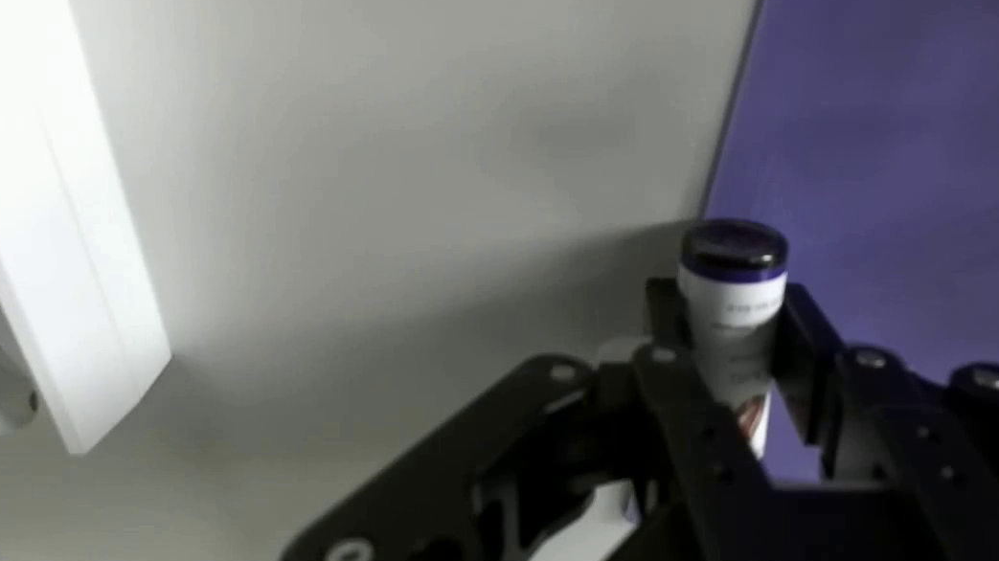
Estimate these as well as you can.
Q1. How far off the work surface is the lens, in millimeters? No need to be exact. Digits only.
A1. 148

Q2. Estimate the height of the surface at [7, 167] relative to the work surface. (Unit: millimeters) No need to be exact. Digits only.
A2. 29

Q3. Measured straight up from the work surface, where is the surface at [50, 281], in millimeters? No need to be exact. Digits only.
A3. 30

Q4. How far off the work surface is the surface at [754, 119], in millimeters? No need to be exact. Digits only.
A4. 0

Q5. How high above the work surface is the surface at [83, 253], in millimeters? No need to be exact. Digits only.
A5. 19

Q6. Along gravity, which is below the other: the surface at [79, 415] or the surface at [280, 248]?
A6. surface at [280, 248]

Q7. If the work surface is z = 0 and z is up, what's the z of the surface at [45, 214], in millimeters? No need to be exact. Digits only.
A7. 25

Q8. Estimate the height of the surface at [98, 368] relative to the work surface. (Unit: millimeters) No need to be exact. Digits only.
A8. 26

